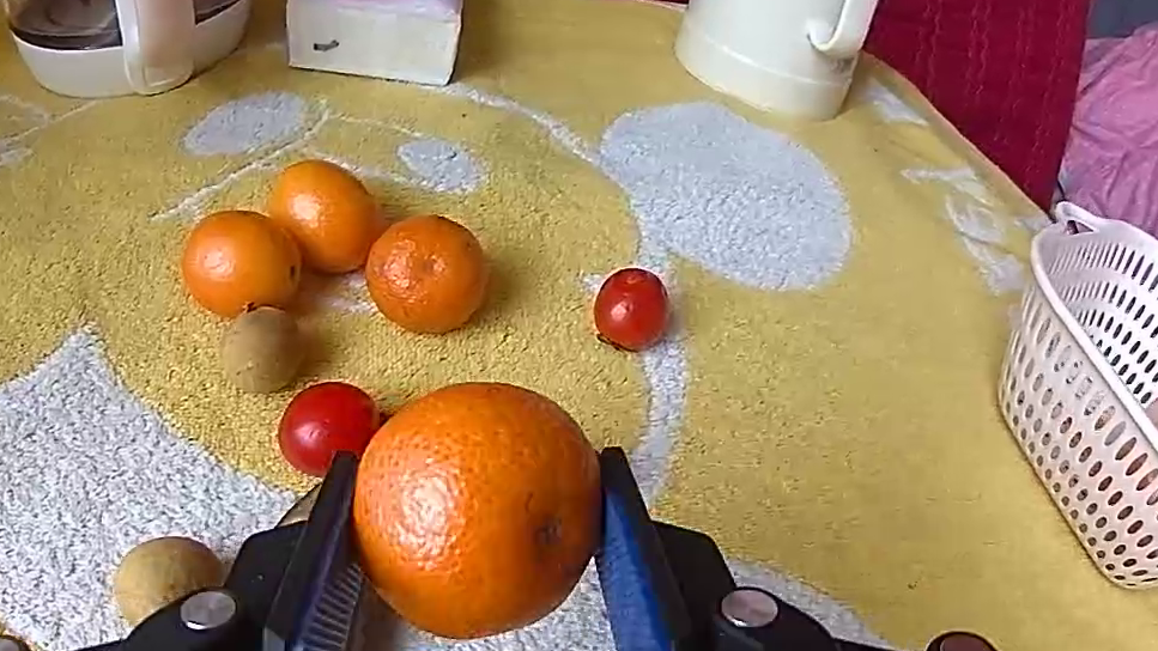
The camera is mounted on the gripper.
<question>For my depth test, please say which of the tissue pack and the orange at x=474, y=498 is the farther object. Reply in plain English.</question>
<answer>The tissue pack, it's more distant.</answer>
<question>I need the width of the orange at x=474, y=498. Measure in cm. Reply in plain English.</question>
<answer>I'd put it at 3.6 cm.</answer>
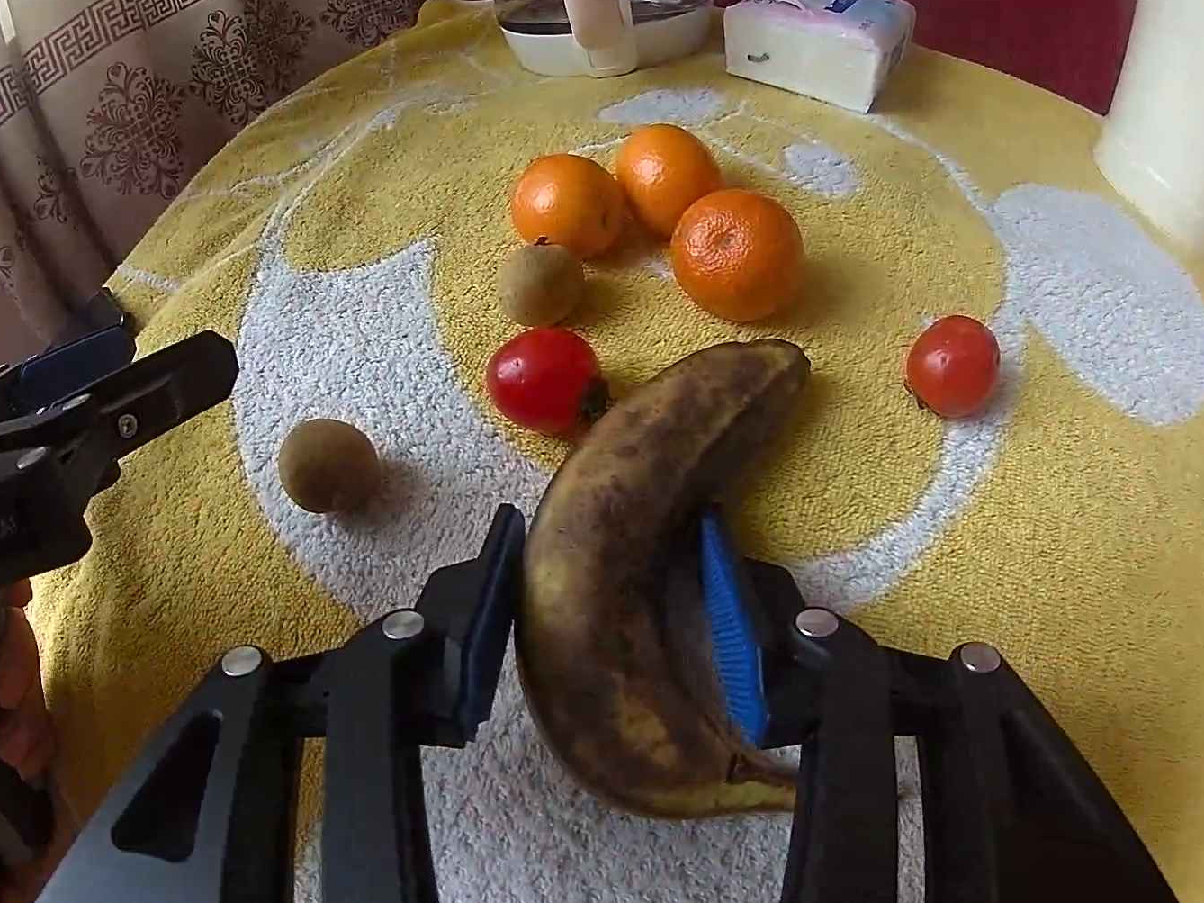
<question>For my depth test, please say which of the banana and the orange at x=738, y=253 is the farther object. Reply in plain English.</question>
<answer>The orange, it's more distant.</answer>
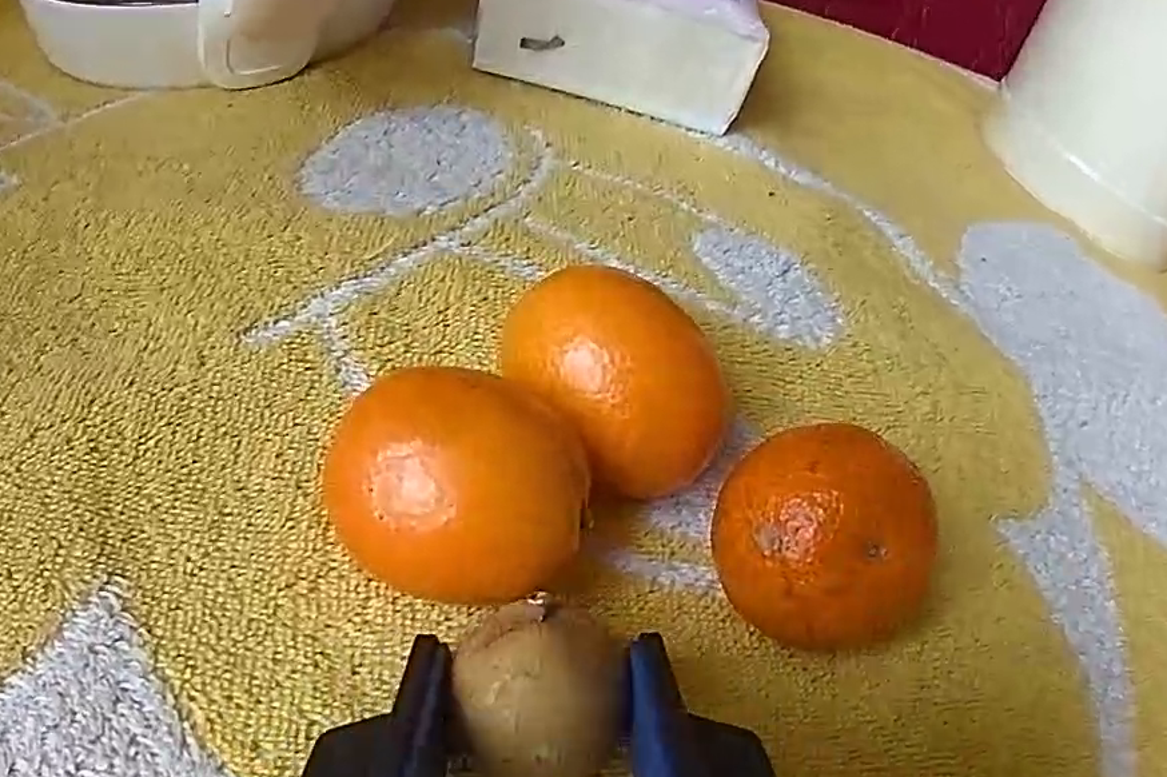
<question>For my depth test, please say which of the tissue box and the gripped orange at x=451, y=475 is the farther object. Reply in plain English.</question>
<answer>The tissue box, it's more distant.</answer>
